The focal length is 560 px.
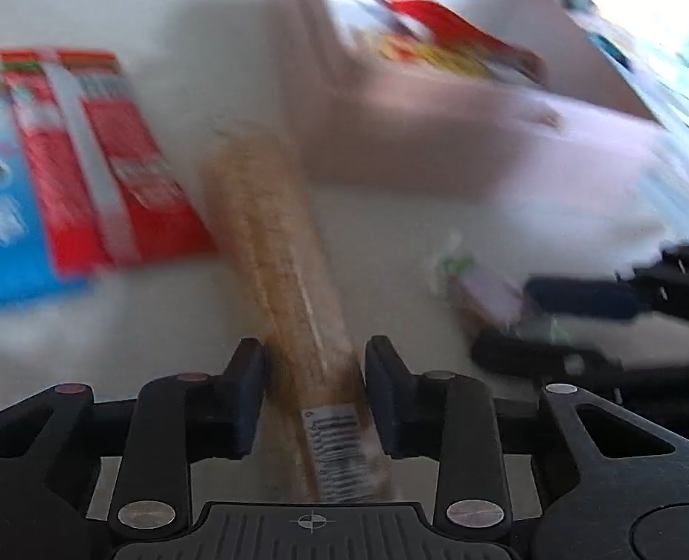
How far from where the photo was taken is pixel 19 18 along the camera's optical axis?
10.02 inches

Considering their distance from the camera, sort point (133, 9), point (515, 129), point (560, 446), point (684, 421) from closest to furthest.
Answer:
point (560, 446), point (684, 421), point (515, 129), point (133, 9)

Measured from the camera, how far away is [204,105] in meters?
0.256

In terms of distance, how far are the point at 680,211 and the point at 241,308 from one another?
1.667 ft

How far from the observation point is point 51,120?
0.637 feet

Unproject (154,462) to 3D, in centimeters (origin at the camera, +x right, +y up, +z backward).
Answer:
(-2.7, -2.7, -7.3)

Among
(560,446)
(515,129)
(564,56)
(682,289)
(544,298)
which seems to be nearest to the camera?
(560,446)

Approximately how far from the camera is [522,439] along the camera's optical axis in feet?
0.310

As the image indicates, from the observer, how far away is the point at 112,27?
0.273 metres

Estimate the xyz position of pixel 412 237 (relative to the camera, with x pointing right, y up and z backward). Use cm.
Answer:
(3.0, 1.9, -24.5)

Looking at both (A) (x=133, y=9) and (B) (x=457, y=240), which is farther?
(A) (x=133, y=9)

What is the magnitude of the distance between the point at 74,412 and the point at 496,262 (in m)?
0.208

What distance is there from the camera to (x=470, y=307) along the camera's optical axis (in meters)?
0.222

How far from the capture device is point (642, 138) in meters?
0.264

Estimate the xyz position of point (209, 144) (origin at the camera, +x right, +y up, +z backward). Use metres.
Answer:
(-0.061, 0.061, -0.241)

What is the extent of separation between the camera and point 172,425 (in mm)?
84

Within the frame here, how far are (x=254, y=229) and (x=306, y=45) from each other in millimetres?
123

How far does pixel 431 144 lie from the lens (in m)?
0.237

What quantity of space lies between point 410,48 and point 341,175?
12.0cm

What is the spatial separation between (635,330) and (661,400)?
13.1 centimetres

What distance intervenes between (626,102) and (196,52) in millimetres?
253

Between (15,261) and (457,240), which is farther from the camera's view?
(457,240)
